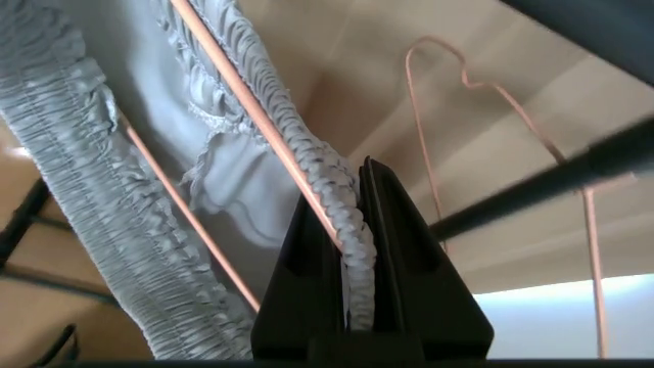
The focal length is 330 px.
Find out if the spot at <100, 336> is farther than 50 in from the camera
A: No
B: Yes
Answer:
A: No
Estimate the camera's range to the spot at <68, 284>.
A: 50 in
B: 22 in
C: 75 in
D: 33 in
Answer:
D: 33 in
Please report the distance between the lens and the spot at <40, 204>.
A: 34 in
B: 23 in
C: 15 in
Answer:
A: 34 in
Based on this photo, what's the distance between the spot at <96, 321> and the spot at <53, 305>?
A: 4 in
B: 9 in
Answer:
A: 4 in
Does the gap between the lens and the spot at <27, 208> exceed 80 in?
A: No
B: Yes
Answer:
A: No
